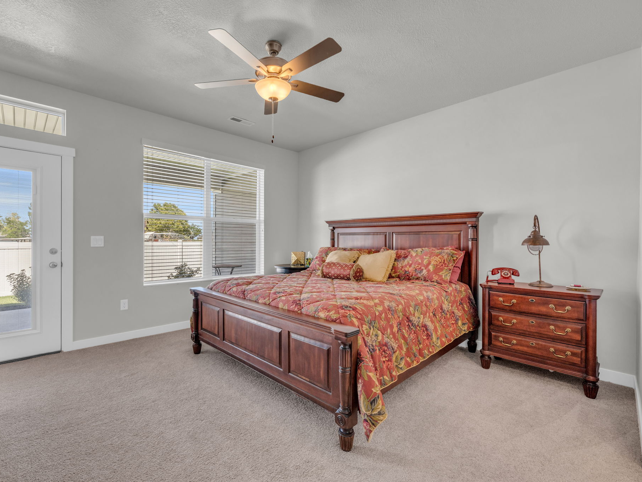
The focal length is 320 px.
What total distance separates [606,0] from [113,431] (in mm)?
4135

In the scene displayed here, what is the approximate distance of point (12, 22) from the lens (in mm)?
2178

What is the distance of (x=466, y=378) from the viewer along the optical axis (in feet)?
9.09

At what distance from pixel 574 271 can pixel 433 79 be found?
2166 millimetres

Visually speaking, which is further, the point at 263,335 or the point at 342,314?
the point at 263,335

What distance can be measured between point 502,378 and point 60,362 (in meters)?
3.98

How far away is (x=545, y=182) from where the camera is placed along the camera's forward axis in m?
3.10

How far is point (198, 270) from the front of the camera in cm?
436

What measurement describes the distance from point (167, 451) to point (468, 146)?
379 centimetres

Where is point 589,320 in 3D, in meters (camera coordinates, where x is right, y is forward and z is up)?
(2.00, 2.49, -0.60)

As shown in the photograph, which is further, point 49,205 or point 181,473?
point 49,205

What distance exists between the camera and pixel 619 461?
177 centimetres

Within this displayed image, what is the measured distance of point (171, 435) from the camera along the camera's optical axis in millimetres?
1879

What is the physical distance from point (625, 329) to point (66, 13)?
191 inches

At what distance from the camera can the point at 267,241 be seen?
16.7ft

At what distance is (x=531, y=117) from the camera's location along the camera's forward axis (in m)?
3.19

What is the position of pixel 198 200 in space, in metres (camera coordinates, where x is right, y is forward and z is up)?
(-1.70, 4.32, 0.55)

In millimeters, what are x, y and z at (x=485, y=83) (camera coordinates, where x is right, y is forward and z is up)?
(1603, 3225, 1542)

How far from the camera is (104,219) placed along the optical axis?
347 centimetres

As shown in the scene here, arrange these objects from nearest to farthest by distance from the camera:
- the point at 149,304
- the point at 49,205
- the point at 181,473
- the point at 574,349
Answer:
the point at 181,473
the point at 574,349
the point at 49,205
the point at 149,304

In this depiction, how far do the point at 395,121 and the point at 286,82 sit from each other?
2284mm

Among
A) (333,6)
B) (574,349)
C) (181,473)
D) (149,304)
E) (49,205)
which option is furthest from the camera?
(149,304)
